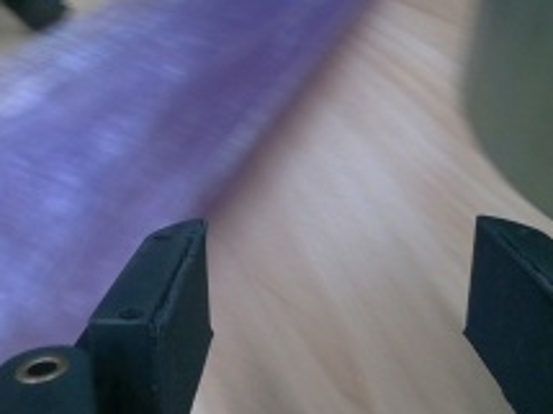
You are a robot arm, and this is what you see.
[request] i need the depth for the bag near (96,150)
I need it in mm.
[reply] 202
[request] i need the depth for the spot at (317,129)
I need it in mm.
[reply] 209
[request] i need the depth for the spot at (338,186)
I need it in mm.
[reply] 192
[request] i need the depth for the spot at (248,186)
I need it in mm.
[reply] 192
[request] i need the depth for the spot at (495,160)
I need it in mm.
[reply] 193
[request] i need the depth for the spot at (276,284)
I need it in mm.
[reply] 168
[request] Estimate the distance that separates the bag near (96,150) and the spot at (276,284). I need it in mm.
[reply] 85
[request] What's the z-distance of the spot at (91,258) from the camera? I need it in mm.
[reply] 174
